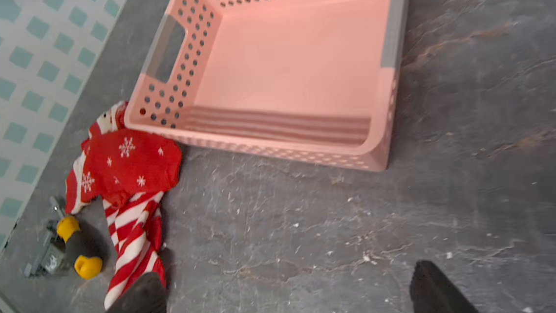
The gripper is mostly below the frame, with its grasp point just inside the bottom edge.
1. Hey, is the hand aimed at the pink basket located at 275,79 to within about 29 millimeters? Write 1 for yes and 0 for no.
0
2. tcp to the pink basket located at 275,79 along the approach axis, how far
Roughly 0.312 meters.
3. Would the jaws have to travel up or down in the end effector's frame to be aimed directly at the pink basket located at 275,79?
Down.
